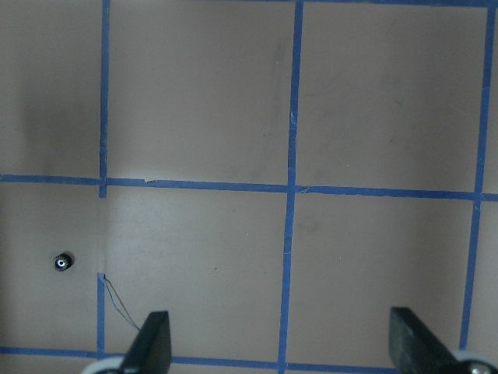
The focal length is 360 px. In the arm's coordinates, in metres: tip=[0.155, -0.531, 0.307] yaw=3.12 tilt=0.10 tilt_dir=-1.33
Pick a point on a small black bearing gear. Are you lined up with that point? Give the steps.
Small black bearing gear: at (63, 261)
Spot straight below the gripper: (267, 228)
Gap right in the picture ≈ -0.268 m
Gap up in the picture ≈ -0.038 m
Picture right, in the arm's axes = (cos(yaw), sin(yaw)) = (cos(3.12), sin(3.12)) = (-1.000, 0.022)
Picture up, in the arm's axes = (-sin(yaw), cos(yaw)) = (-0.022, -1.000)
Move = gap right × picture right + gap up × picture up = -0.268 × (-1.000, 0.022) + (-0.038) × (-0.022, -1.000) = (0.269, 0.032) m
Goal = tip + move = (0.155, -0.531) + (0.269, 0.032) = (0.424, -0.499) m
Length of the move = √(0.269² + 0.032²) = 0.271 m
Lined up (within 0.02 m)? 0.271 ≥ 0.02, so no
